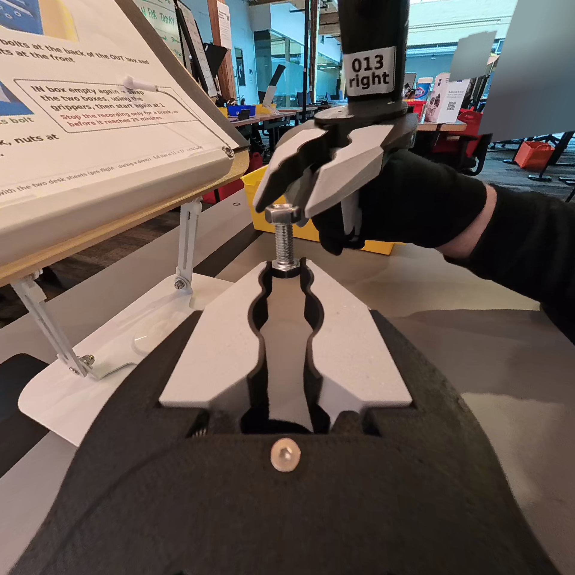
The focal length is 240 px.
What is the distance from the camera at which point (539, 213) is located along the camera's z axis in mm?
238

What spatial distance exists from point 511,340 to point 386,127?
0.27 metres

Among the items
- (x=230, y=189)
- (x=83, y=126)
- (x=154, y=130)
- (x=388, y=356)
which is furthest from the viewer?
(x=230, y=189)

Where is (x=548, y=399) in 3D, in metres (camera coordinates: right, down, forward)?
(0.233, 0.100, 0.216)

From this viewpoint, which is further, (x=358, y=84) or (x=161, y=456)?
(x=358, y=84)

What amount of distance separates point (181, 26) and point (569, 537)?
5.309ft

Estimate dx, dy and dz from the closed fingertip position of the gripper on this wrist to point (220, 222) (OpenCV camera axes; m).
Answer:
(-0.149, -0.129, 0.385)

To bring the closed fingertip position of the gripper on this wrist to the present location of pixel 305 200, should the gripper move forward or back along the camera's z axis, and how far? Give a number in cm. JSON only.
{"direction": "forward", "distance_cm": 3.7}

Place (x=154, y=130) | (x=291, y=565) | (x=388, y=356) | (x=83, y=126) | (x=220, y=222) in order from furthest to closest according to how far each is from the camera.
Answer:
(x=220, y=222) → (x=154, y=130) → (x=83, y=126) → (x=388, y=356) → (x=291, y=565)

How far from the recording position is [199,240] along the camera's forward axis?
0.47 m

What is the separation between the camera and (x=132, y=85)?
19.6 centimetres

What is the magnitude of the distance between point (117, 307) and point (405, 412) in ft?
1.20

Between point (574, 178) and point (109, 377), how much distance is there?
16.563ft

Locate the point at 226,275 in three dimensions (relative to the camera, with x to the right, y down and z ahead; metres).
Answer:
(-0.095, -0.018, 0.375)

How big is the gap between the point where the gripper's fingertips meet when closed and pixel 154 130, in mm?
162

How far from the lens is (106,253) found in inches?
72.44

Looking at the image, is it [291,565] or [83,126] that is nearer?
[291,565]

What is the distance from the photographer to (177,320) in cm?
28.5

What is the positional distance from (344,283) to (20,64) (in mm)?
350

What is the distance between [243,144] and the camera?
0.875ft

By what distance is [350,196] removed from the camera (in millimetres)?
158

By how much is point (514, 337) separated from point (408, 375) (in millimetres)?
300

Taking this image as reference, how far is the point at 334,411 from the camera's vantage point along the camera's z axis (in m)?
0.07

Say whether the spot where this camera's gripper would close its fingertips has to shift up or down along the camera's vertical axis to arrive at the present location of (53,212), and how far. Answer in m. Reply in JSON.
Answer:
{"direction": "up", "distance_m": 0.020}

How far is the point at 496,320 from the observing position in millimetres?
291

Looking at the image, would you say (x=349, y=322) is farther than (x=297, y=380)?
No

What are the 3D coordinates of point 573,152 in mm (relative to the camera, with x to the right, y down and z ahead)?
(4821, -2271, 4069)
